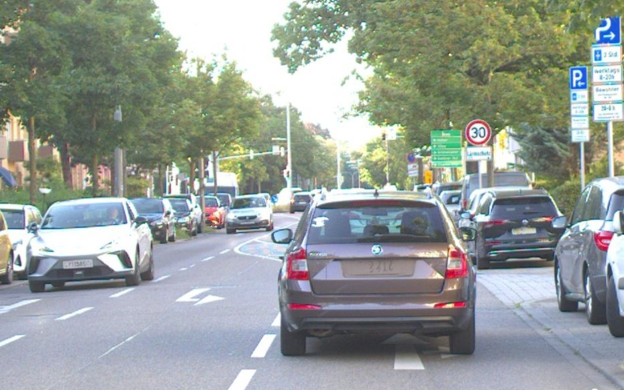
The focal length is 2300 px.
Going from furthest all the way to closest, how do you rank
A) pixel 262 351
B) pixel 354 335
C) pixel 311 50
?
pixel 311 50 → pixel 262 351 → pixel 354 335

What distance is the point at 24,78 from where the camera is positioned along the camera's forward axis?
163 ft

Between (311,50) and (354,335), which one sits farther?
(311,50)

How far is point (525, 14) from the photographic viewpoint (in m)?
53.7

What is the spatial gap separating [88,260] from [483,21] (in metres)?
17.1

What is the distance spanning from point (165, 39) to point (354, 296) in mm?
42648

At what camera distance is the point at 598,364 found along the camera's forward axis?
1918 cm

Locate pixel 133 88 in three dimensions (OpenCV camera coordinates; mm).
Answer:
(-4682, -2788, 60611)

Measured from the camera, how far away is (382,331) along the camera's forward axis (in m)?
19.1

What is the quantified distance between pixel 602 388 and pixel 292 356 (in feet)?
12.7

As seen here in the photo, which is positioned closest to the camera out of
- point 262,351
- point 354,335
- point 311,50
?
point 354,335

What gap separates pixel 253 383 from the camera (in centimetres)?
1770

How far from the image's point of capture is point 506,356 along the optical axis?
66.6ft

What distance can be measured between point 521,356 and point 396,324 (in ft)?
5.49

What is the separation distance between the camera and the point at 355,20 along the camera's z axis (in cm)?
6235

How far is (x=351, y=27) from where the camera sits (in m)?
62.3

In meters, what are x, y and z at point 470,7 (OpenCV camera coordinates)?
(3.63, -4.29, 52.92)

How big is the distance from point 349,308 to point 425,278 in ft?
2.28

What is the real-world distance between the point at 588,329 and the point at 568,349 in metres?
2.63

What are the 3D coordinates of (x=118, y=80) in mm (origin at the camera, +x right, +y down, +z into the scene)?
(-5102, -2995, 60816)

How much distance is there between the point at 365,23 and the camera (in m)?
62.4
